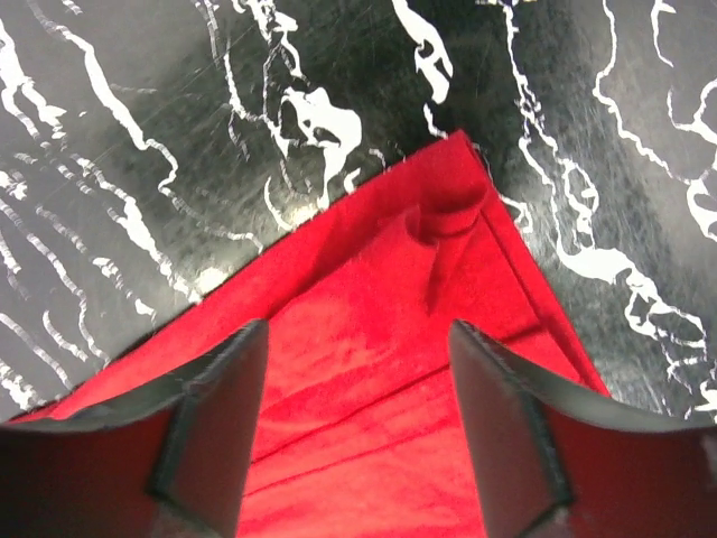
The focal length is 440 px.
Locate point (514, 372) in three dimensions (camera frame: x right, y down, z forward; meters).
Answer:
(0.034, 0.022, 0.097)

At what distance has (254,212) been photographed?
0.739 feet

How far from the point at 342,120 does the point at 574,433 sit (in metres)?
0.168

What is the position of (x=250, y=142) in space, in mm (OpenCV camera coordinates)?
(-54, -63, 210)

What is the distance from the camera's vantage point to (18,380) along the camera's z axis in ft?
1.040

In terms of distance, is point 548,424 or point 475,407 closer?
point 548,424

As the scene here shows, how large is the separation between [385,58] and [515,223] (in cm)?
9.3

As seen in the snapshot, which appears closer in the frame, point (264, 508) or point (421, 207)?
point (421, 207)

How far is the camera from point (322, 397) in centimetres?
26.4

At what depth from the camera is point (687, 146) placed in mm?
176

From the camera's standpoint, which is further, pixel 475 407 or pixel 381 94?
pixel 381 94

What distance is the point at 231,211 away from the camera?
0.746ft

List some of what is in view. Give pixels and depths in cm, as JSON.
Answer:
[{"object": "shirt", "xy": [380, 336], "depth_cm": 21.5}]

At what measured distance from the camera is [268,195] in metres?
0.220

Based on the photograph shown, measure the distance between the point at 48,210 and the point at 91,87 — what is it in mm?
80

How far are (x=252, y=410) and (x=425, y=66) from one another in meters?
0.150

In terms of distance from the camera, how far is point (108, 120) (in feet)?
0.719

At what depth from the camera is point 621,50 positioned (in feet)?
0.549
